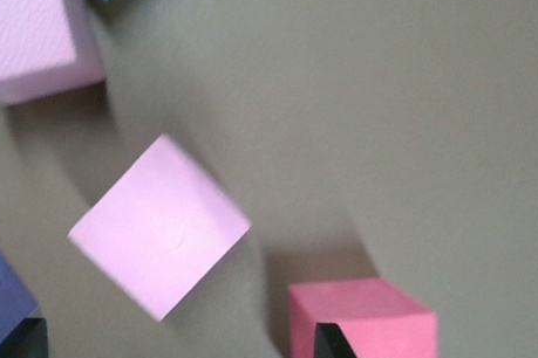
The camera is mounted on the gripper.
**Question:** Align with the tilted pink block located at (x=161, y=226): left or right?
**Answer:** left

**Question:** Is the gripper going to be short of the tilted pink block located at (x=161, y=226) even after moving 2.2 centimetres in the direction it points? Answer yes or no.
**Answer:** yes

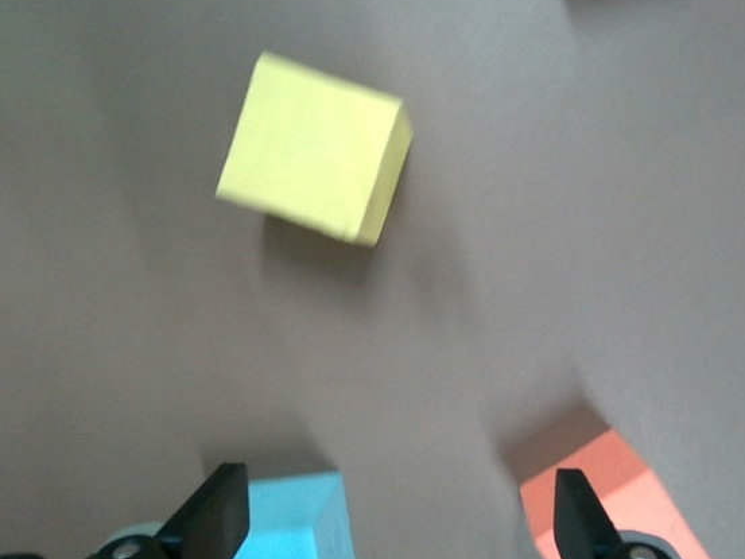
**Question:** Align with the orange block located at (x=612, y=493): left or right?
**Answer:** right

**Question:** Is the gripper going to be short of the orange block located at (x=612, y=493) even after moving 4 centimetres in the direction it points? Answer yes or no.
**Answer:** yes

